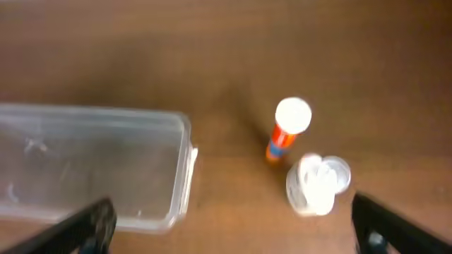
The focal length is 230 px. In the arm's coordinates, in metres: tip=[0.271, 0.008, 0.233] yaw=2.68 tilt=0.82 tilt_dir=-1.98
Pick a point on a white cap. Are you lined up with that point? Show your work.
White cap: pixel (287, 130)
Where the gripper would land if lowered straight down: (234, 217)
Error right in the image ≈ 0.053 m
Error up in the image ≈ 0.077 m
Image right, in the arm's axes = (cos(yaw), sin(yaw)) = (cos(2.68), sin(2.68)) = (-0.895, 0.445)
Image up, in the arm's axes = (-sin(yaw), cos(yaw)) = (-0.445, -0.895)
Move = error right · image right + error up · image up = 0.053 · (-0.895, 0.445) + 0.077 · (-0.445, -0.895) = (-0.082, -0.045) m
Target = tip + move = (0.271, 0.008) + (-0.082, -0.045) = (0.189, -0.037) m
Length of the move = √((-0.082)² + (-0.045)²) = 0.094 m
Lined up (within 0.02 m)? 0.094 ≥ 0.02, so no
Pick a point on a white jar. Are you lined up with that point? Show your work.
White jar: pixel (316, 184)
Where the gripper would land if lowered straight down: (234, 217)
Error right in the image ≈ 0.081 m
Error up in the image ≈ 0.029 m
Image right, in the arm's axes = (cos(yaw), sin(yaw)) = (cos(2.68), sin(2.68)) = (-0.895, 0.445)
Image up, in the arm's axes = (-sin(yaw), cos(yaw)) = (-0.445, -0.895)
Move = error right · image right + error up · image up = 0.081 · (-0.895, 0.445) + 0.029 · (-0.445, -0.895) = (-0.085, 0.010) m
Target = tip + move = (0.271, 0.008) + (-0.085, 0.010) = (0.186, 0.018) m
Length of the move = √((-0.085)² + 0.010²) = 0.086 m
Lined up (within 0.02 m)? 0.086 ≥ 0.02, so no
